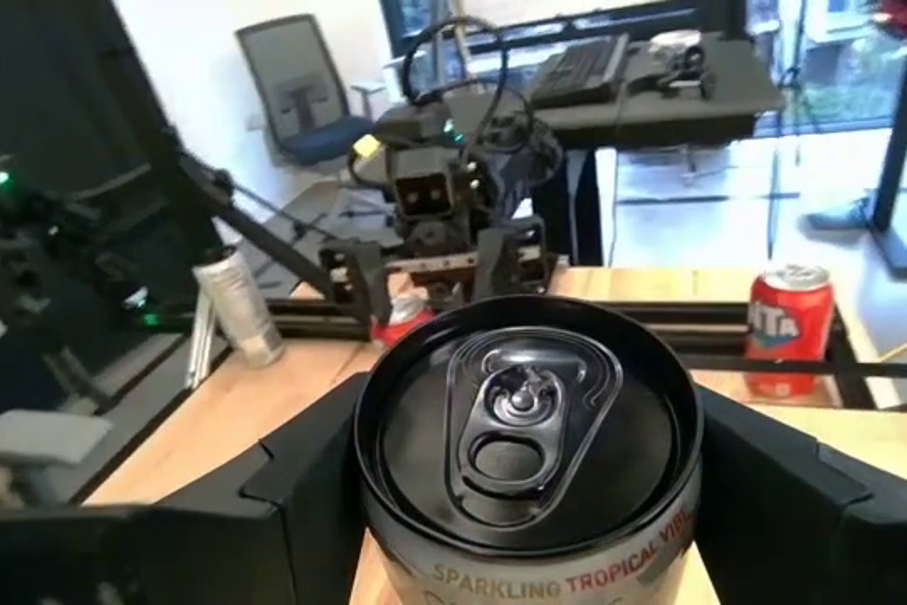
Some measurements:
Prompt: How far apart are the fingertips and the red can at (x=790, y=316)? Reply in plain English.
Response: Distance is 0.429 m.

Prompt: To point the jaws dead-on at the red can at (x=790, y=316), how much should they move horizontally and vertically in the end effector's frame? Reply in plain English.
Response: It's 0.250 m to the right and 0.117 m down in the gripper's frame.

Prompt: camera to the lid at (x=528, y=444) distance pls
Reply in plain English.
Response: Roughly 0.085 m from the viewpoint.

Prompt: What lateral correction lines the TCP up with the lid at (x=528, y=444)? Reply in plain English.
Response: About 0.003 m to the left, I think.

